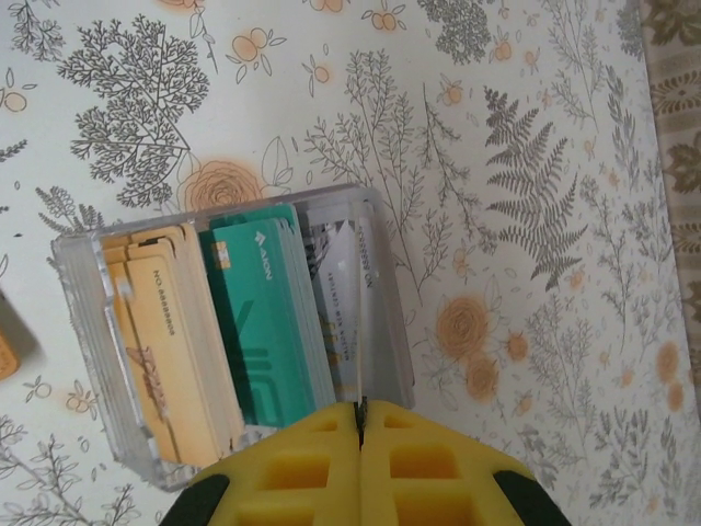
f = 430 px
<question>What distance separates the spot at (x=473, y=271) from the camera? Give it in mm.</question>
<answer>Approximately 290 mm.</answer>
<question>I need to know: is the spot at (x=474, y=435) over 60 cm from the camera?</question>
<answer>no</answer>
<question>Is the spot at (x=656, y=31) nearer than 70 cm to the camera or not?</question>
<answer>yes</answer>
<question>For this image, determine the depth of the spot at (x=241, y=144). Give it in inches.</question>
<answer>8.5 in, roughly.</answer>
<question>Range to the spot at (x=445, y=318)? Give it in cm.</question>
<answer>28.0 cm or so.</answer>
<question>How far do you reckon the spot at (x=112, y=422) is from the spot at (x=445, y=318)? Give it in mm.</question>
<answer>I get 194 mm.</answer>
